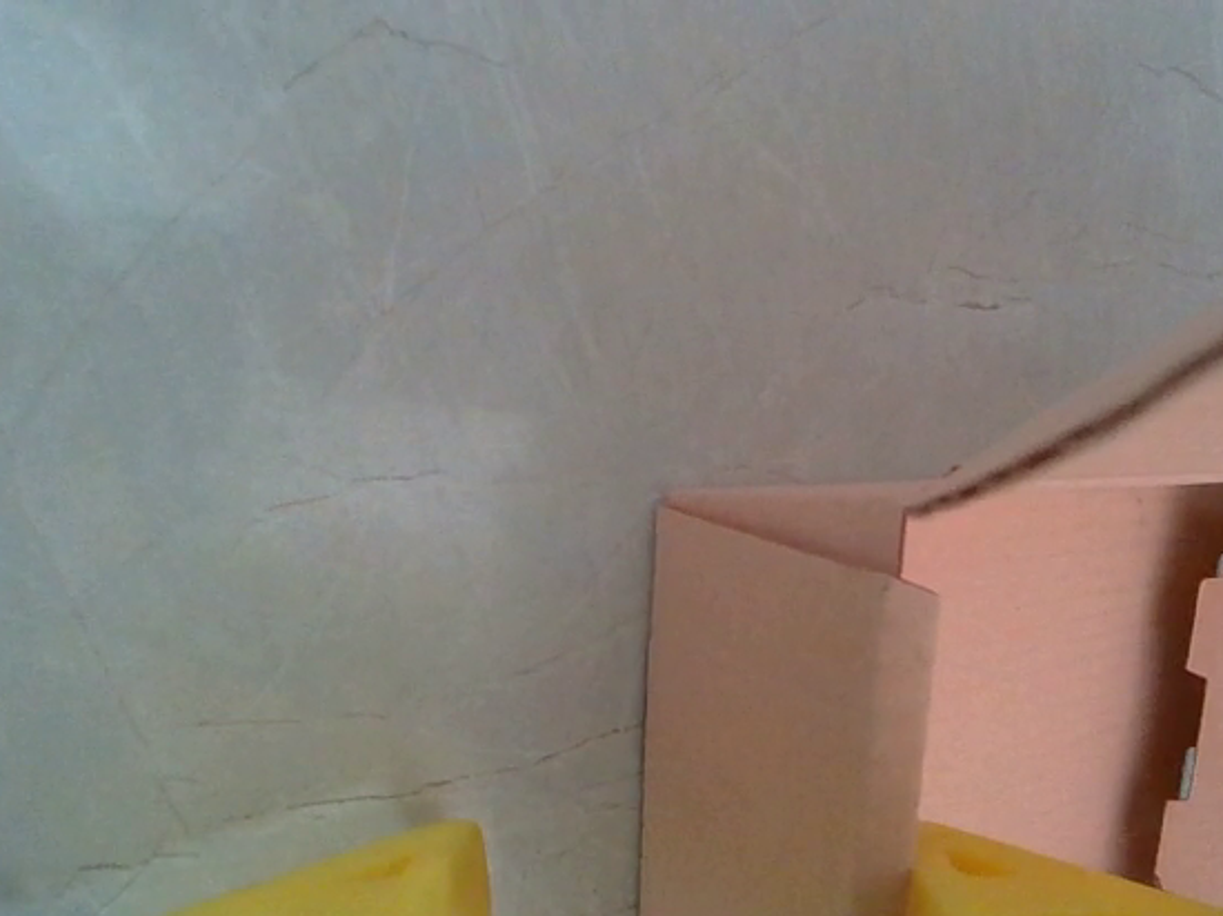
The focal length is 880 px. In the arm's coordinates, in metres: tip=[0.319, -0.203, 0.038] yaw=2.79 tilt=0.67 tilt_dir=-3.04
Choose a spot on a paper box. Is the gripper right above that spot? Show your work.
Paper box: at (977, 628)
Going straight down, the gripper lands at: (584, 798)
Error right in the image ~ 0.072 m
Error up in the image ~ 0.009 m
Image right, in the arm's axes = (cos(yaw), sin(yaw)) = (cos(2.79), sin(2.79)) = (-0.939, 0.344)
Image up, in the arm's axes = (-sin(yaw), cos(yaw)) = (-0.344, -0.939)
Move = error right * image right + error up * image up = 0.072 * (-0.939, 0.344) + 0.009 * (-0.344, -0.939) = (-0.071, 0.016) m
Target = tip + move = (0.319, -0.203) + (-0.071, 0.016) = (0.248, -0.187) m
Distance to move = sqrt((-0.071)**2 + 0.016**2) = 0.073 m
Lined up (within 0.02 m)? 0.073 >= 0.02, so no
